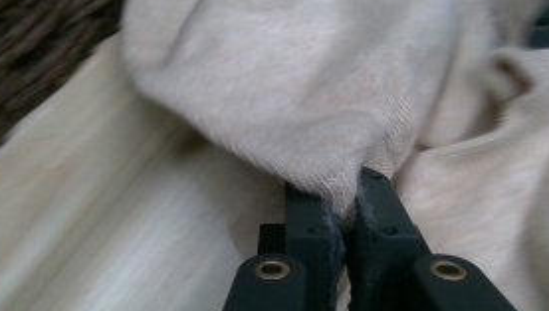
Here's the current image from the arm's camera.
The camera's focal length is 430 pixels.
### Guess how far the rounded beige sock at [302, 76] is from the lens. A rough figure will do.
Close to 10 centimetres.

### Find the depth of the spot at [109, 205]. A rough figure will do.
Maybe 12 centimetres.

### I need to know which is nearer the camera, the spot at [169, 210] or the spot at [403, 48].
Going with the spot at [403, 48].

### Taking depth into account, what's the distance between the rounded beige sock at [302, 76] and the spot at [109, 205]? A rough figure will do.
~7 centimetres

